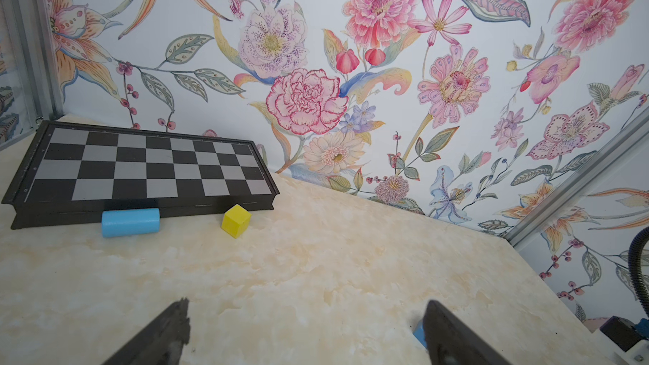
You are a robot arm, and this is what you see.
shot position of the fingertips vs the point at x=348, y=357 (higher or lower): higher
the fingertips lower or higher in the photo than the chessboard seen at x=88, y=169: lower
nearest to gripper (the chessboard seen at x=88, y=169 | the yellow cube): yellow cube
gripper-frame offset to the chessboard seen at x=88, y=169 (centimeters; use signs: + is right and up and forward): [-28, -4, 22]
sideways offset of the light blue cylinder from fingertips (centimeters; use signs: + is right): -22
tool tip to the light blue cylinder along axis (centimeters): 17
